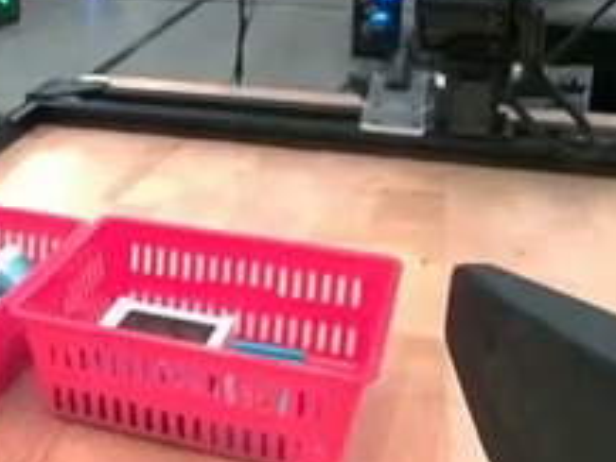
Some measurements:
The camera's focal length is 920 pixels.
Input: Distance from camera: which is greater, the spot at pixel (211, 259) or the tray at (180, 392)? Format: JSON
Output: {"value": "spot at pixel (211, 259)"}
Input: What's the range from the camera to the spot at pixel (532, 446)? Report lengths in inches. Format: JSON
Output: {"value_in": 3.9}
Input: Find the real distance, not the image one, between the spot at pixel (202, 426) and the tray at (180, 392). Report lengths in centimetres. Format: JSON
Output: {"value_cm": 1.7}
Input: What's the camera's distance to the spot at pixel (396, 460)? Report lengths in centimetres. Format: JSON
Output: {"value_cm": 40.6}
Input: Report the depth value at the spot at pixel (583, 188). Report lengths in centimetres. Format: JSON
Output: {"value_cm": 72.0}
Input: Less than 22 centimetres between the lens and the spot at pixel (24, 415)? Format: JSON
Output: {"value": false}
